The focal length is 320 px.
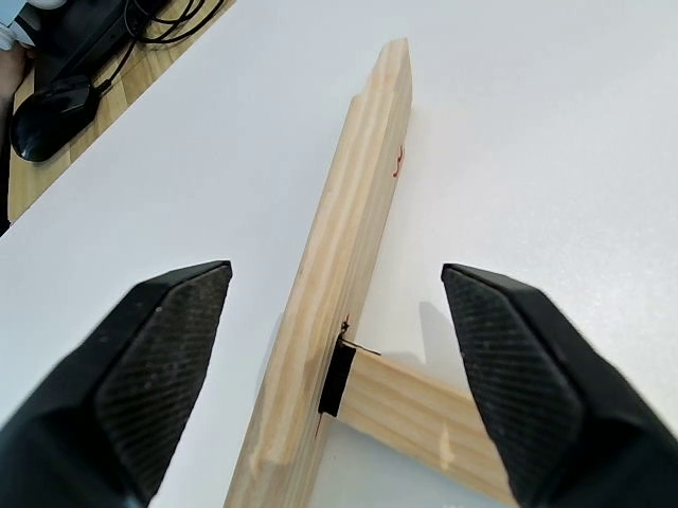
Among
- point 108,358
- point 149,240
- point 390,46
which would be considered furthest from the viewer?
point 149,240

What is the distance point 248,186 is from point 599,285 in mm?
184

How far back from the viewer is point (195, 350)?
0.08 meters

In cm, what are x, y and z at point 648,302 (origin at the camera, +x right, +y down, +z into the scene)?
(10.6, 1.4, 10.9)

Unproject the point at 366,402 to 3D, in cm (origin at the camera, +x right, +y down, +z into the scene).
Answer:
(1.1, 5.3, 12.0)

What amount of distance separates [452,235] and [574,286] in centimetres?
4.8

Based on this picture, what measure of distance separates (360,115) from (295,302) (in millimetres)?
83

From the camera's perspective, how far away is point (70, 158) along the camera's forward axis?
0.32 metres

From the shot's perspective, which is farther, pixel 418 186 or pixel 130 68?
pixel 130 68

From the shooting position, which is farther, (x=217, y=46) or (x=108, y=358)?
(x=217, y=46)

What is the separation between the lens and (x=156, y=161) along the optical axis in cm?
25.3

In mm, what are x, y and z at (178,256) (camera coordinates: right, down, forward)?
(-106, -4, 213)

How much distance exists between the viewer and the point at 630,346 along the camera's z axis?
0.11 metres

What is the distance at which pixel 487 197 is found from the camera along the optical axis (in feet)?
0.46

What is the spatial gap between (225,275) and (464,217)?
105 millimetres

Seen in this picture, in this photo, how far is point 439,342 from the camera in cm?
13.2

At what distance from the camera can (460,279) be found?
0.292ft

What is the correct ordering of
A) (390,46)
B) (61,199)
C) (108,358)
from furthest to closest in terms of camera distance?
(61,199) → (390,46) → (108,358)

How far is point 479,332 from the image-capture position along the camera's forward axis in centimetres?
7.8

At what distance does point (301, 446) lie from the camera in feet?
0.36

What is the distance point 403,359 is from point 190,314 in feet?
0.30

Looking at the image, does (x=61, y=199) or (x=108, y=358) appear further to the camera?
(x=61, y=199)

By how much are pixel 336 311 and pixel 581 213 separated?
0.337 ft
